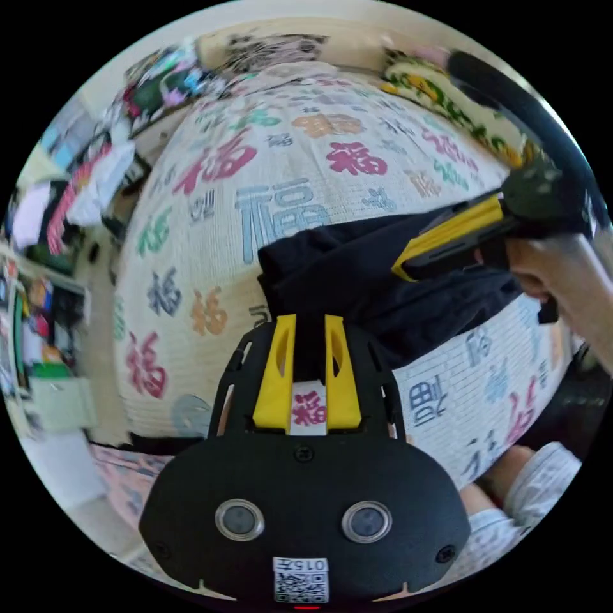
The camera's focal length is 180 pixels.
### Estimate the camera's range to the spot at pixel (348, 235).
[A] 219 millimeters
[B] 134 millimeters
A

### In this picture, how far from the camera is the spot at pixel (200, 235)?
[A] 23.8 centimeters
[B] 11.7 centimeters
A

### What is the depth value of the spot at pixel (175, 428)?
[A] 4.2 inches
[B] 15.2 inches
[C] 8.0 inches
C

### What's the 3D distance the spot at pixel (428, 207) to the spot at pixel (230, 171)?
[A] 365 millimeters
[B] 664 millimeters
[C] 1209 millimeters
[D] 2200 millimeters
A

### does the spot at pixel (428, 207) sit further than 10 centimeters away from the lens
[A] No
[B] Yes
B

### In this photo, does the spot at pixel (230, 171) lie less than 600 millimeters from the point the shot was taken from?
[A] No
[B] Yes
B

